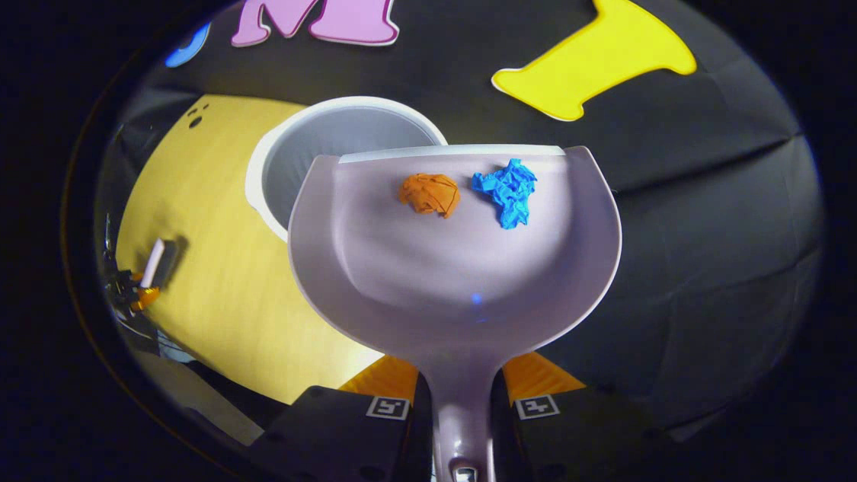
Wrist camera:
[request] Measure the width of the orange paper wad at (430, 193) from the image. Measure in cm. Just the number.
[reply] 4.2
[request] distance the dustpan at (458, 271) and the blue paper wad at (507, 192)
Measure in cm. Just the number.
[reply] 6.8
[request] Give me the range from the camera to the dustpan. Measure in cm. Just the number.
[reply] 16.1
